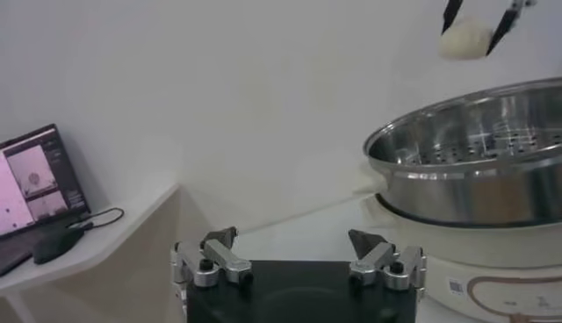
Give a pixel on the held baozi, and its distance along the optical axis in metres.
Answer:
(465, 39), 0.393 metres

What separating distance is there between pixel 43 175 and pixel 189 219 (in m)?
0.392

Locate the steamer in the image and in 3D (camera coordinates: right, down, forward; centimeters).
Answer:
[474, 166], at (18.1, 0.3, 27.0)

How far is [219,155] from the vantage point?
762mm

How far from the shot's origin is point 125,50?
703 millimetres

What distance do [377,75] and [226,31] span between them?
1.218 feet

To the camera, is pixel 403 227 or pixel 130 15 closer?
pixel 403 227

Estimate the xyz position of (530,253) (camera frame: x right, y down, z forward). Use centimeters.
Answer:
(24.8, 9.0, 28.5)

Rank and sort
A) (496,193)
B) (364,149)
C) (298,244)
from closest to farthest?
(496,193) < (364,149) < (298,244)

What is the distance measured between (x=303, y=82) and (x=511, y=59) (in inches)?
18.42

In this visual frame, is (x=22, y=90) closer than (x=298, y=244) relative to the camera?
No

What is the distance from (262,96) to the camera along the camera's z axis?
28.15 inches

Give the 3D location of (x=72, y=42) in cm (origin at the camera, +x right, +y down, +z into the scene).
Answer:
(-51.7, -29.5, 70.3)

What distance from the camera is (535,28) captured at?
2.027 ft

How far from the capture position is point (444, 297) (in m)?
0.366

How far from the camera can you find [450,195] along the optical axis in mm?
294

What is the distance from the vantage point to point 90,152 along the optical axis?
776 millimetres

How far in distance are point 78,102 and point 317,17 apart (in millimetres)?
639

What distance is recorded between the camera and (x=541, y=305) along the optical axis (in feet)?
0.996
